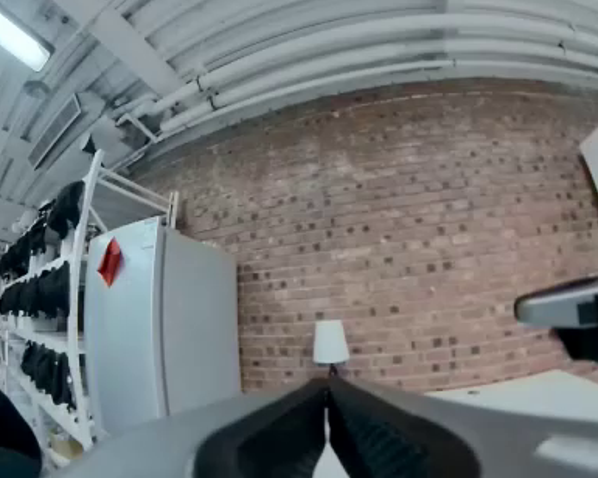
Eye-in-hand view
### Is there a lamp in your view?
Yes, there is.

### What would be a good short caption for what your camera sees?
Robot's view of a brick-walled workspace

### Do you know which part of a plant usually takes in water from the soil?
The roots usually take in water from the soil.

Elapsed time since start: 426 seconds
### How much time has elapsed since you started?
426 seconds have elapsed since I started.

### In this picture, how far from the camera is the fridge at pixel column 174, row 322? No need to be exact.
about 775 mm

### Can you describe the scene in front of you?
I see an indoor space with a tall brick wall and white pipes running along the ceiling. On the left there is a pale fridge next to white shelves holding rows of black items. A small lamp with a white shade stands near the wall, and dark gripper fingers show at the bottom of my view.

